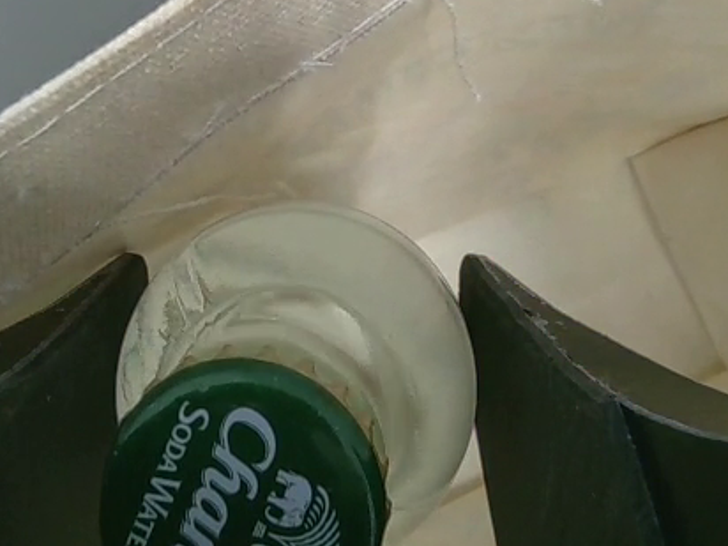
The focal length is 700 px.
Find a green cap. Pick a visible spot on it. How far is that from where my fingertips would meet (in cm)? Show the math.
Where the fingertips would meet: pixel (307, 271), depth ≈ 14.9 cm
Green cap: pixel (244, 481), depth ≈ 8.2 cm
Forward = object depth - fingertip depth = 8.2 - 14.9 = -6.7 cm
Right of the fingertips ≈ -0.6 cm
Down from the fingertips ≈ 1.6 cm
Distance = sqrt(forward^2 + right^2 + down^2) = sqrt((-6.7)^2 + (-0.6)^2 + 1.6^2) = 6.9 cm
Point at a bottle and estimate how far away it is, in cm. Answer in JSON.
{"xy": [322, 320], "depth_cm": 10.3}
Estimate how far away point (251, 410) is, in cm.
8.2
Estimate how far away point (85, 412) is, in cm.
10.2
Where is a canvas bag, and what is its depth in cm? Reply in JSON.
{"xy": [661, 189], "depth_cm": 27.9}
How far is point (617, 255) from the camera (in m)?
0.301
